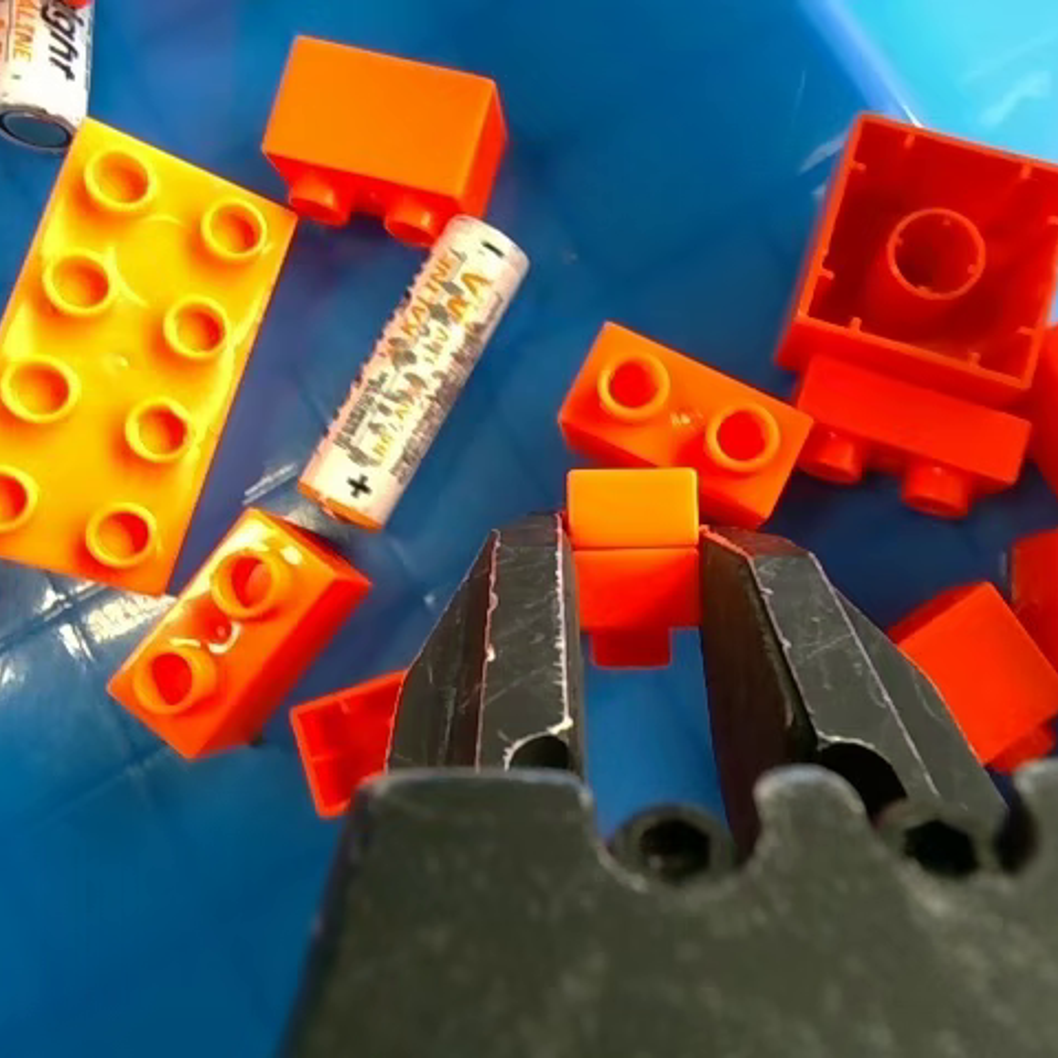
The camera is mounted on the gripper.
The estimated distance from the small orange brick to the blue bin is 8.1 cm.
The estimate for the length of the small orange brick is 1.6 cm.
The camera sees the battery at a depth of 12.5 cm.
